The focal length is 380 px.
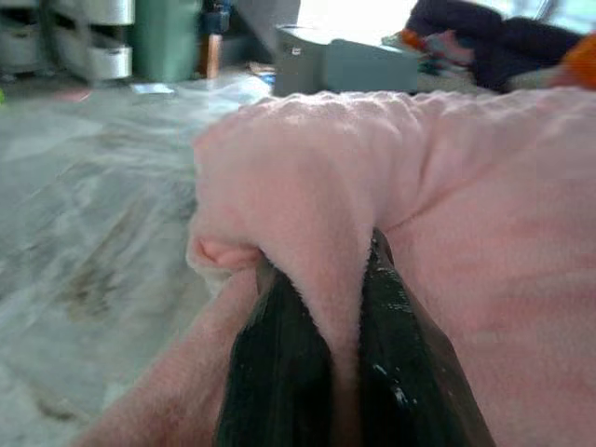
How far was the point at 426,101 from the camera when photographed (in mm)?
146

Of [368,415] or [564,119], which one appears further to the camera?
[564,119]

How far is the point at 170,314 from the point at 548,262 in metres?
1.036

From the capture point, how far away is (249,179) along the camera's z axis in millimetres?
86

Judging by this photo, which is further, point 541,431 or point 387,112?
point 387,112

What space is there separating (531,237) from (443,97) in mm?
75

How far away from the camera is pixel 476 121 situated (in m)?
0.134

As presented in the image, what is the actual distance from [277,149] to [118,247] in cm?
121.4

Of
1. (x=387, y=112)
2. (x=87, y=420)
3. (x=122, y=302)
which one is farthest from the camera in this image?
(x=122, y=302)

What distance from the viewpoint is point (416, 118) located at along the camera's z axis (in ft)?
0.443

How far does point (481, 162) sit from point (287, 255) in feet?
0.283

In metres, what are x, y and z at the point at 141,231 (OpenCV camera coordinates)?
(-0.529, 0.021, 1.240)

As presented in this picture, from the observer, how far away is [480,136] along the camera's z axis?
12.9 centimetres

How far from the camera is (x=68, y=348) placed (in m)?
0.896

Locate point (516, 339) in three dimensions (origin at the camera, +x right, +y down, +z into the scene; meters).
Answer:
(0.047, 0.025, 0.082)

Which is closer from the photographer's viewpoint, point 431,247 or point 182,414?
point 182,414

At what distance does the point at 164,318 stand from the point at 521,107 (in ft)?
3.321

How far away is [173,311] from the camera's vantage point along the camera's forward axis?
102.6 centimetres

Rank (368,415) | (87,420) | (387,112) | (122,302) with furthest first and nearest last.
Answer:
1. (122,302)
2. (87,420)
3. (387,112)
4. (368,415)

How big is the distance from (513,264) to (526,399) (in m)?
0.035

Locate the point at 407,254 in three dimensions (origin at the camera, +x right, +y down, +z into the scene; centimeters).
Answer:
(3.0, 0.8, 10.6)

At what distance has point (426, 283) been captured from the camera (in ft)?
0.322

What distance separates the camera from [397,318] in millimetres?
61
